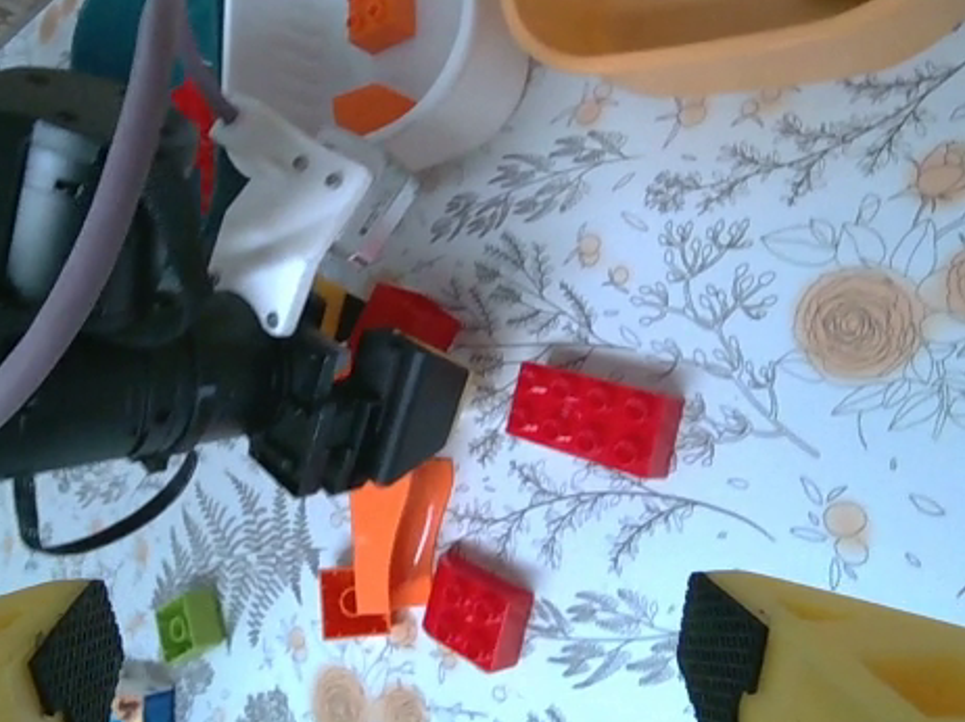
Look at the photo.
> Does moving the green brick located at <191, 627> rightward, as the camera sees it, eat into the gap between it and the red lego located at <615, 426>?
Yes.
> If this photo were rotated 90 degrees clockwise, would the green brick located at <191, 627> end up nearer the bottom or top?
Top.
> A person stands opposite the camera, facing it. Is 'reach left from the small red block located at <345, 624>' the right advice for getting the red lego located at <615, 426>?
Yes.
